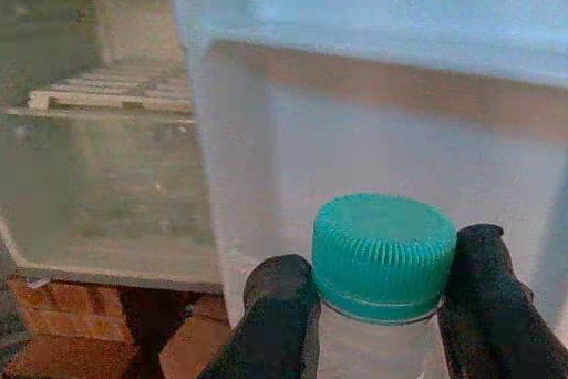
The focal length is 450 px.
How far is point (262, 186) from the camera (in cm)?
45.9
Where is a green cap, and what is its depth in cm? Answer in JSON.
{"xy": [382, 247], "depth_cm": 8.3}
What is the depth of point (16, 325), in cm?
91.5
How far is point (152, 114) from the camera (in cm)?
61.7
